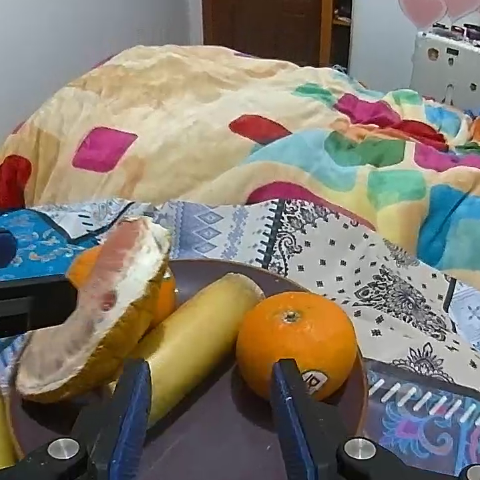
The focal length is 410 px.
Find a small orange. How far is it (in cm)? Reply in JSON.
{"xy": [306, 328], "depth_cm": 19.2}
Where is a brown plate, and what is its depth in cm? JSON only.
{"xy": [209, 475], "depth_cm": 18.0}
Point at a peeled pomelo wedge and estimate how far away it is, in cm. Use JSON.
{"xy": [79, 354], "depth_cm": 18.1}
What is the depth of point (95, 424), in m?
0.09
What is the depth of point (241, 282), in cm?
24.5
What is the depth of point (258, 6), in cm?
219.9
